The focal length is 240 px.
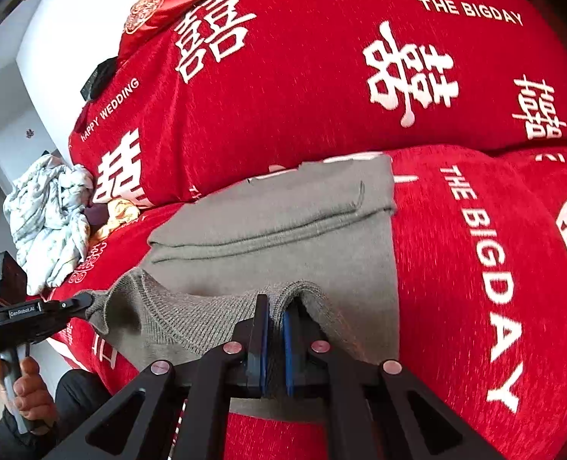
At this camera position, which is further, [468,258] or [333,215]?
[333,215]

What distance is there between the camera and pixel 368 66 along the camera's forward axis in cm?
32.7

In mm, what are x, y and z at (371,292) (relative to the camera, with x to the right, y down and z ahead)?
(71, 49, 174)

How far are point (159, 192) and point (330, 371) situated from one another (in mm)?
708

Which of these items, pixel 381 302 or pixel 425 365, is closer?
pixel 425 365

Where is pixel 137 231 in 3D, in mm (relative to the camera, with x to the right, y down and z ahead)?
(-418, -2, 581)

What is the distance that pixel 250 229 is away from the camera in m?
0.291

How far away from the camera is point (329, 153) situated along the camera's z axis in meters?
0.455

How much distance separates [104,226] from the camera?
0.698 metres

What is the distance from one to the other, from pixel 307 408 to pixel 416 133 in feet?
1.510

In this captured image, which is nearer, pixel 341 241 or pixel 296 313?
pixel 296 313

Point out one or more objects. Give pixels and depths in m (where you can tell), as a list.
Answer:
- grey sweater (280, 226): 0.268 m
- pale crumpled cloth (47, 215)

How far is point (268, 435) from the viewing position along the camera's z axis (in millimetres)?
121

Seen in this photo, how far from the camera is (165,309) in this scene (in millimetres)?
139

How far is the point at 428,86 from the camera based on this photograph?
0.997 feet

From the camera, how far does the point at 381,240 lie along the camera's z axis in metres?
0.203

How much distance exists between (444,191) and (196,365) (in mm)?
313

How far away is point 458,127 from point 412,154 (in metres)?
0.125
